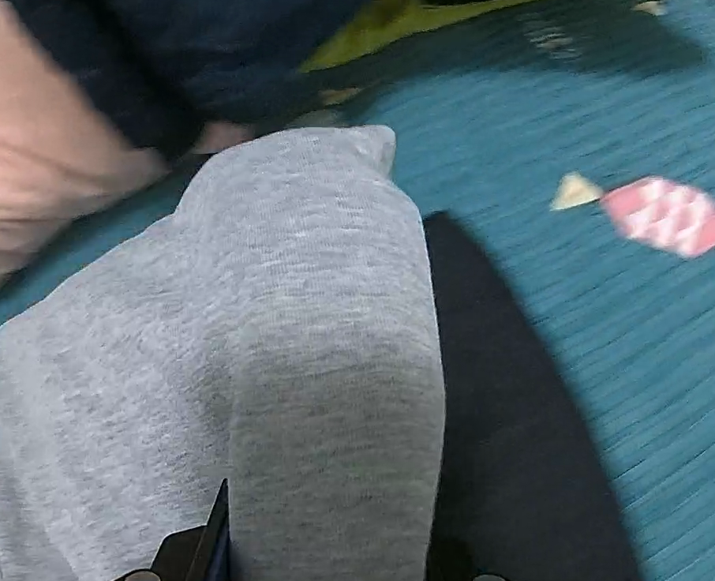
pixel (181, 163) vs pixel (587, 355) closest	pixel (587, 355)
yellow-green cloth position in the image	(413, 17)
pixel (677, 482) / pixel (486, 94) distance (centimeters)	35.0
